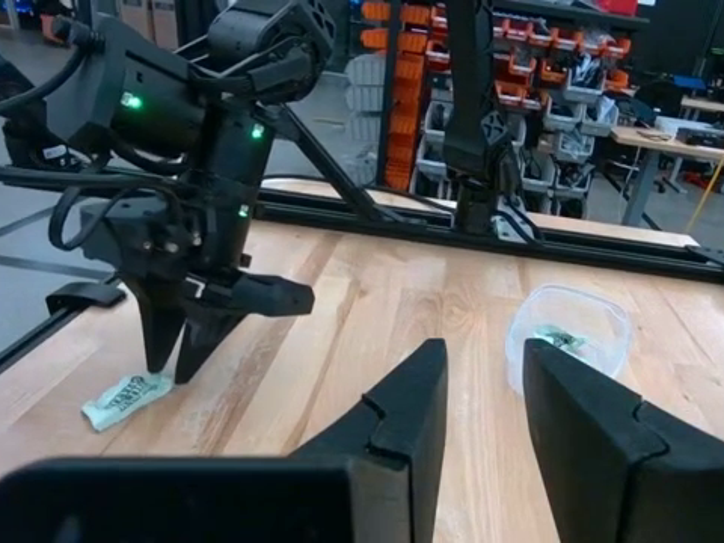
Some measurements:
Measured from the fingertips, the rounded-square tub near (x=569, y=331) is 16.5 in away.
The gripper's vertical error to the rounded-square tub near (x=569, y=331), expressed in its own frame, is 7.0 in down.
